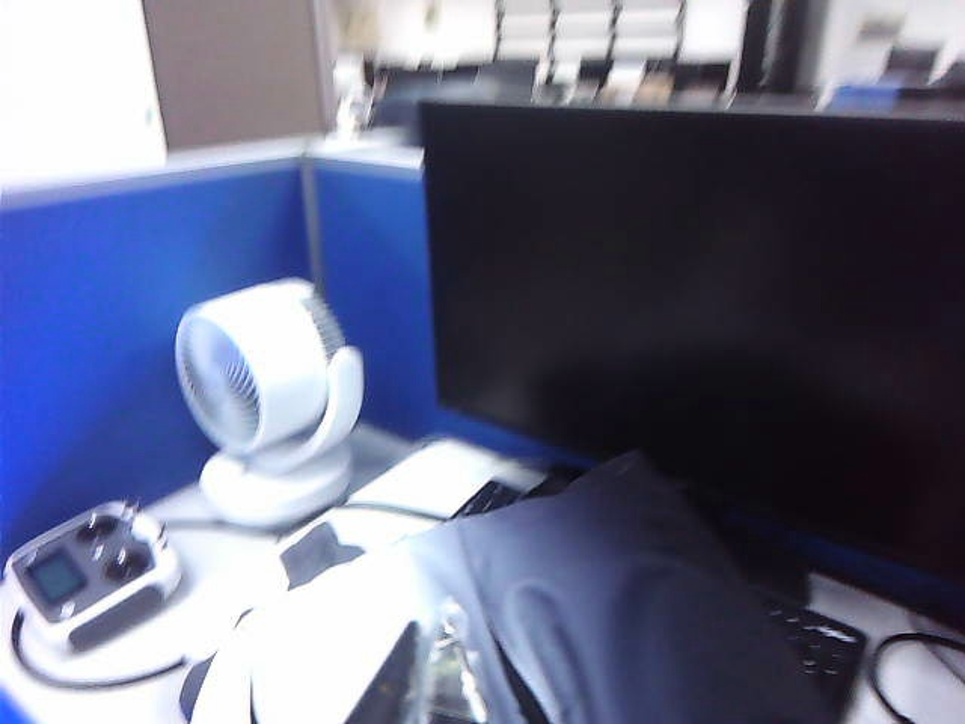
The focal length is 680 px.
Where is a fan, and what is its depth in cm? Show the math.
Position in the image: (269, 376)
Endpoints: (253, 287), (300, 518)
Span in pixels = sqrt((300 - 253)^2 + (518 - 287)^2) = 236 px
Actual span ≈ 31.3 cm
Distance = focal length * actual span / span in pixels = 680 * 31.3 / 236 = 90.2 cm
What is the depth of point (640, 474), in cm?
58.8
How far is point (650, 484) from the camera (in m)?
0.577
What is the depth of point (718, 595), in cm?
48.4
